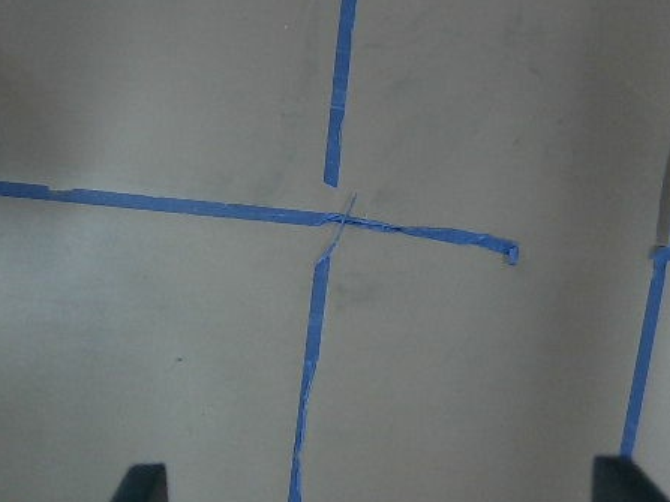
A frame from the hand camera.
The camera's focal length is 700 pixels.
What is the depth value of the spot at pixel [6, 393] in cm? No need to be exact. Format: JSON
Answer:
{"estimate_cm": 49}
Distance of the spot at pixel [170, 321] from camera < 70 centimeters? Format: JSON
Answer:
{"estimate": true}
Checking: how far is the spot at pixel [174, 276] from my camera right now in cm? No need to be exact. Format: JSON
Answer:
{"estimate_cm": 48}
What's the z-distance of the spot at pixel [215, 162] from the camera in cm? No need to be exact. Format: JSON
Answer:
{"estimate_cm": 47}
Depth reading at the spot at pixel [625, 84] in cm? No need to be exact. Format: JSON
Answer:
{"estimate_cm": 47}
